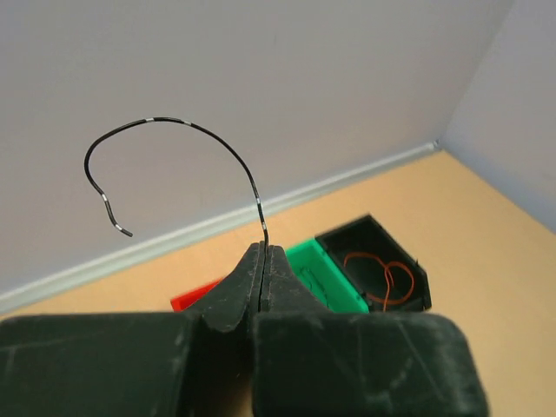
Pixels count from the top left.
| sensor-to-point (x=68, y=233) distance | 52.3 cm |
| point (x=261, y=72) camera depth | 50.0 cm |
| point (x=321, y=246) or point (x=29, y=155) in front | point (x=29, y=155) |
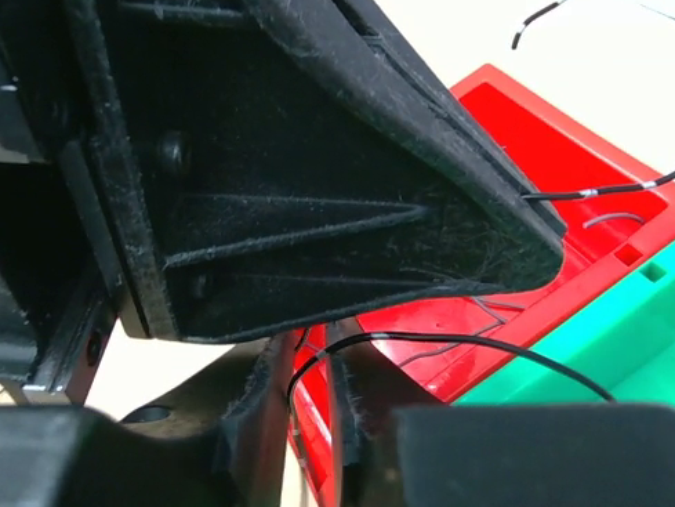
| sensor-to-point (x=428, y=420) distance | 3.4 cm |
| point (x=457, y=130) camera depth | 9.6 cm |
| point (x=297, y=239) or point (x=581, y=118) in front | point (x=297, y=239) |
